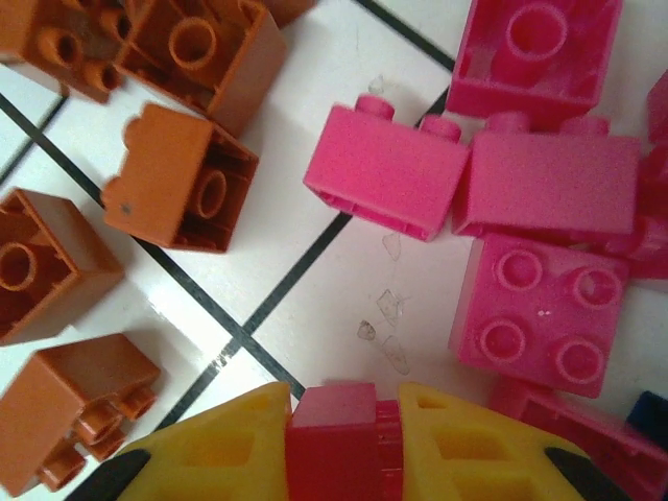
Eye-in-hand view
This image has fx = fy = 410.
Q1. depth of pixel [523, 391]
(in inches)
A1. 3.7 inches

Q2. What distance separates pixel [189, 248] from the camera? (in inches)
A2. 4.2 inches

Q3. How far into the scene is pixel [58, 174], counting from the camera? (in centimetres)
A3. 13.7 centimetres

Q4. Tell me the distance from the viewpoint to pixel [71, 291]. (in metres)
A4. 0.112 metres

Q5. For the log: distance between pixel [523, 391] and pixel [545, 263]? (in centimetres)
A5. 3.0 centimetres

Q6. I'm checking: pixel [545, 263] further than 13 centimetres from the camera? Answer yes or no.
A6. no

